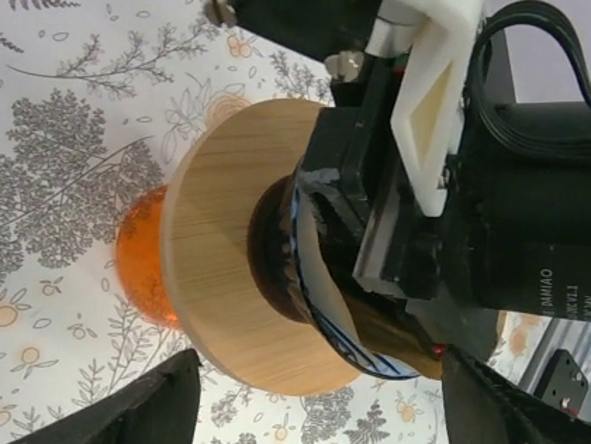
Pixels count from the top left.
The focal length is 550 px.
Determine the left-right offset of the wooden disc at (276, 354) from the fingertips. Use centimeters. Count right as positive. -1.7
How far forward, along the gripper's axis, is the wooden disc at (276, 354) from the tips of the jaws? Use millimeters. 38
